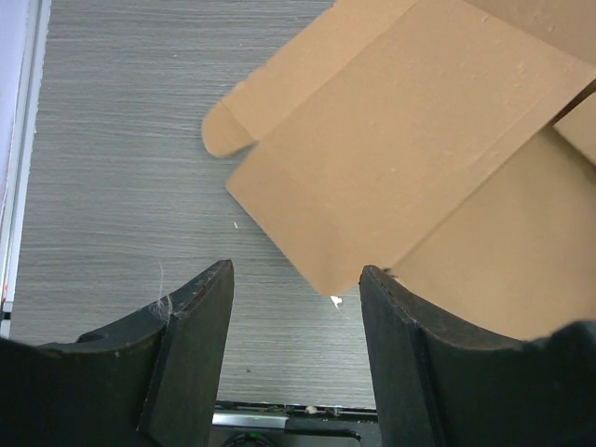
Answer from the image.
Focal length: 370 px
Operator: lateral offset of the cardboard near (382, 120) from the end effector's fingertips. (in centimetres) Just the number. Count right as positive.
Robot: +8.3
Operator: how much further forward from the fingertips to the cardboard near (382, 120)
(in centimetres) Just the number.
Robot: 22.3
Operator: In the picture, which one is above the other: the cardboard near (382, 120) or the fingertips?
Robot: the cardboard near (382, 120)
